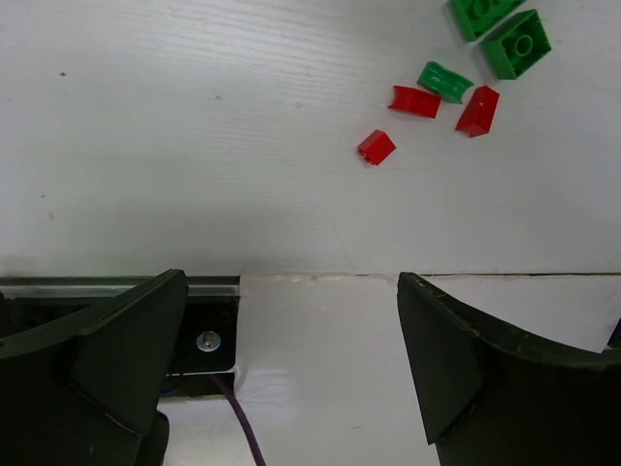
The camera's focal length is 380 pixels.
Question: Are the fingers to the left of the green curved lego near column 439, row 80? Format: JSON
Answer: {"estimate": true}

Question: is the red sloped lego near column 419, row 102 on the left of the claw? Format: JSON
Answer: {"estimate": false}

Question: Picture the gripper moving 9.3 cm forward the way it points: would its fingertips end up past the red sloped lego near column 419, row 102? Format: JSON
Answer: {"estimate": false}

Question: Does pushing the gripper 30 cm ahead make its fingertips undershoot the green curved lego near column 439, row 80? Format: JSON
Answer: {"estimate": false}

